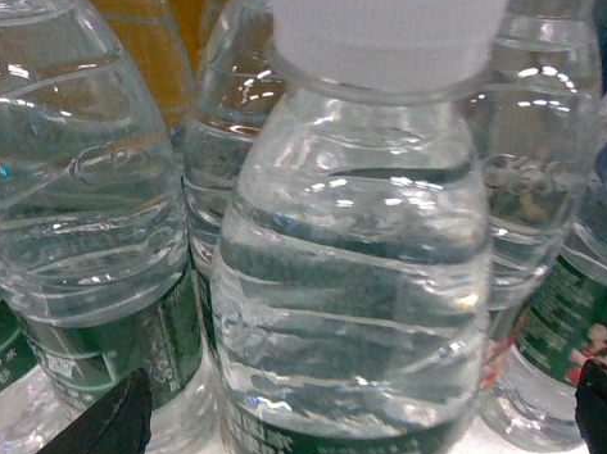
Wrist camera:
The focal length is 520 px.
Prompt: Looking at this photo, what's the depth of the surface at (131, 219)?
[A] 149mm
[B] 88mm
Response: [A] 149mm

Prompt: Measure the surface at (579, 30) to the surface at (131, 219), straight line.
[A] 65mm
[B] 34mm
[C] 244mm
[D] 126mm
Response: [D] 126mm

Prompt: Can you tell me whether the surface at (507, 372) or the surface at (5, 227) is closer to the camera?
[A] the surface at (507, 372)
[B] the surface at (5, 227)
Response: [B] the surface at (5, 227)

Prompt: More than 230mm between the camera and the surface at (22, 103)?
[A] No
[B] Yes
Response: [A] No

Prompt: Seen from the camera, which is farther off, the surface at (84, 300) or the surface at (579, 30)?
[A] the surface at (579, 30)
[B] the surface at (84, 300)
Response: [B] the surface at (84, 300)

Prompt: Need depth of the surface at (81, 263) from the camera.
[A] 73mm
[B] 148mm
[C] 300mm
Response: [B] 148mm

